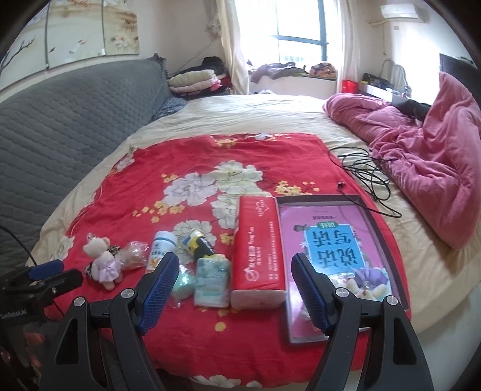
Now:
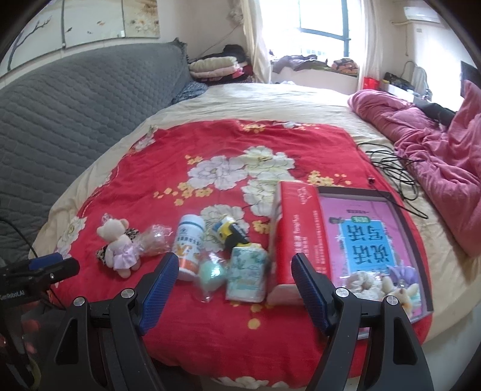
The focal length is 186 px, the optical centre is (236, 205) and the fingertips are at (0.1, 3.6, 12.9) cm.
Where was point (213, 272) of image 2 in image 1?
[182, 281]
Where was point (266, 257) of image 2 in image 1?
[229, 266]
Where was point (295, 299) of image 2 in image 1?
[257, 303]
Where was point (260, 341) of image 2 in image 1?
[227, 342]
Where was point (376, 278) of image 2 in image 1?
[342, 280]
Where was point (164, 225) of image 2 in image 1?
[142, 241]
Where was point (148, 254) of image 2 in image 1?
[129, 268]
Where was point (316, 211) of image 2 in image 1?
[272, 222]
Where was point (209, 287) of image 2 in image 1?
[179, 295]
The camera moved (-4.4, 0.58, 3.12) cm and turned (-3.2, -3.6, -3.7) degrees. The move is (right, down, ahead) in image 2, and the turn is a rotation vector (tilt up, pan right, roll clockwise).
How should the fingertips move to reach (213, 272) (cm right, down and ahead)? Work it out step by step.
In image 1: (182, 281)
Lens distortion: too large to triangulate
Depth by eye ≈ 25.2 cm
Right of the camera ≈ -3.3 cm
Down from the camera ≈ 9.5 cm
From the fingertips = (right, down, depth) − fingertips = (-3.3, 9.5, 25.2) − (0.1, 3.6, 12.9) = (-3.4, 5.9, 12.3) cm
Between the fingers? no
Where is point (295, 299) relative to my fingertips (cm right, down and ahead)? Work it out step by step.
In image 1: (257, 303)
Lens distortion: too large to triangulate
Depth by eye ≈ 21.4 cm
Right of the camera ≈ 7.7 cm
Down from the camera ≈ 12.3 cm
From the fingertips = (right, down, depth) − fingertips = (7.7, 12.3, 21.4) − (0.1, 3.6, 12.9) = (7.6, 8.7, 8.5) cm
Between the fingers? no
